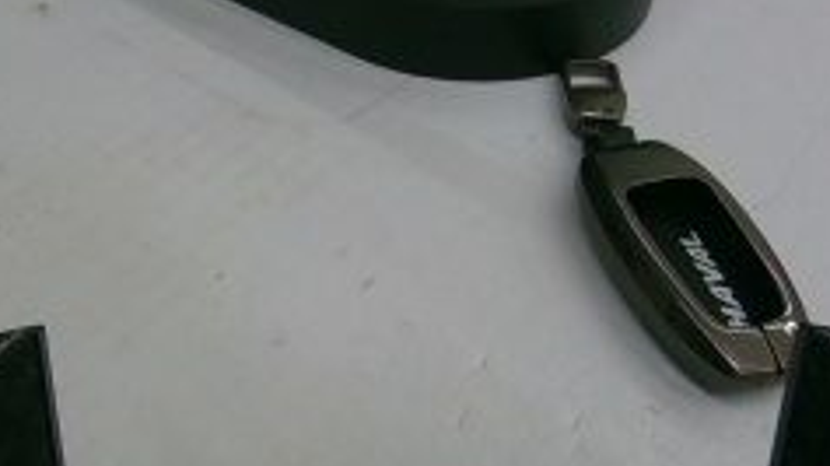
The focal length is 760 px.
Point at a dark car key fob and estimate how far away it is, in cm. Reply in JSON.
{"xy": [695, 268], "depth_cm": 20.6}
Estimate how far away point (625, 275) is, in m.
0.21
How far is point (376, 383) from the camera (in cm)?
19.9
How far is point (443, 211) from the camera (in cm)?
24.0
